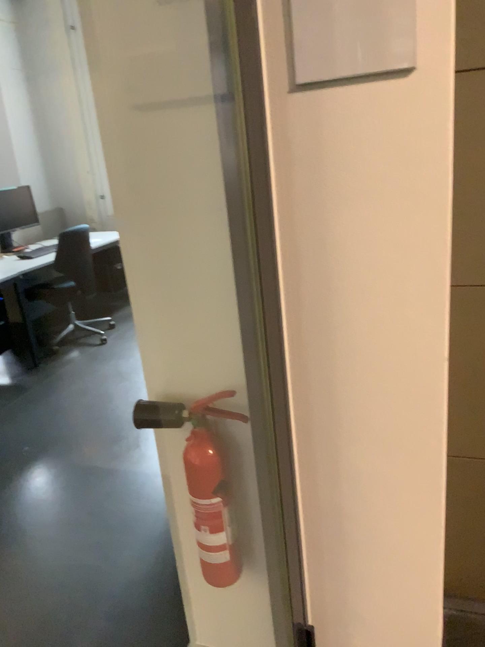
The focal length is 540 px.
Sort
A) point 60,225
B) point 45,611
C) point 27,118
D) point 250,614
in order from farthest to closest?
point 60,225 > point 27,118 > point 45,611 > point 250,614

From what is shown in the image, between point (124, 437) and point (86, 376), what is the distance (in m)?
0.38

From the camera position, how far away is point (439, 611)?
1.33 meters

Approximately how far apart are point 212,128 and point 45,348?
1.79 m

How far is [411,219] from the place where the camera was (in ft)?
3.34

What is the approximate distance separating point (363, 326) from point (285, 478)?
434 millimetres

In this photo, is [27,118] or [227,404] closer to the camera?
[227,404]

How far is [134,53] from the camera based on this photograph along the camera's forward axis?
42.7 inches

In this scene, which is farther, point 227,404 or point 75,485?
point 75,485

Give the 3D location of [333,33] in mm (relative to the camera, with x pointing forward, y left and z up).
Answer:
(952, -162, 499)

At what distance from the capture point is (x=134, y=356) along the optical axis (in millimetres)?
2426

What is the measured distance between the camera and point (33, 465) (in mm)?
2770

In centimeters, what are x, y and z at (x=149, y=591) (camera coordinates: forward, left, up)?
(191, 33, -97)

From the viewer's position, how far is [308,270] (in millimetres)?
1116

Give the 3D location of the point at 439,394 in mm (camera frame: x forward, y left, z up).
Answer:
(1130, -414, -163)

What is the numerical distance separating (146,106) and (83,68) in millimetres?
1150

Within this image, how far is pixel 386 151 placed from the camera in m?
0.99

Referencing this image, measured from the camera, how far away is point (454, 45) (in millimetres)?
1397

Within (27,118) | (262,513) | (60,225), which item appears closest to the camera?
(262,513)

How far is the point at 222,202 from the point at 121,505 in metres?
1.74

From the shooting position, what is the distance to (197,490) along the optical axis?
1.31 meters

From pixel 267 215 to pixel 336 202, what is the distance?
0.44 feet

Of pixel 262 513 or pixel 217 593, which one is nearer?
pixel 262 513
